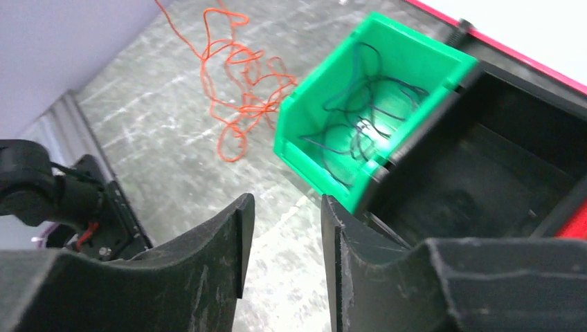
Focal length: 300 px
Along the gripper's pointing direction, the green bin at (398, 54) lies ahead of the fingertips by 0.215 m.
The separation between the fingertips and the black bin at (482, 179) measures 0.235 m.
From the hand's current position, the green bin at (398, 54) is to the right.
